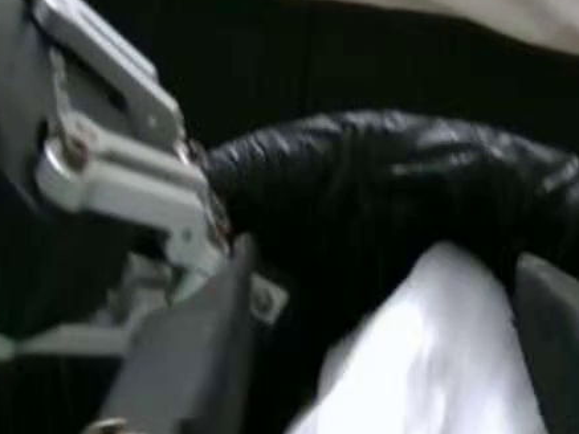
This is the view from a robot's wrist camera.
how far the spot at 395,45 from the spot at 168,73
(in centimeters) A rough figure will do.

Straight line: 20 cm.

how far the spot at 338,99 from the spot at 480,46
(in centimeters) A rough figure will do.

Straight line: 13 cm.

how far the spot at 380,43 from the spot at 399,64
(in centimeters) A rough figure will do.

Straight line: 2 cm.

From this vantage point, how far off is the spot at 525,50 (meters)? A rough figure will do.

Maybe 0.58 m.

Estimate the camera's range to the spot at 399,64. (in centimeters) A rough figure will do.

Roughly 59 cm.

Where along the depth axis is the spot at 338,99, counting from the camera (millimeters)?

Approximately 604 mm.

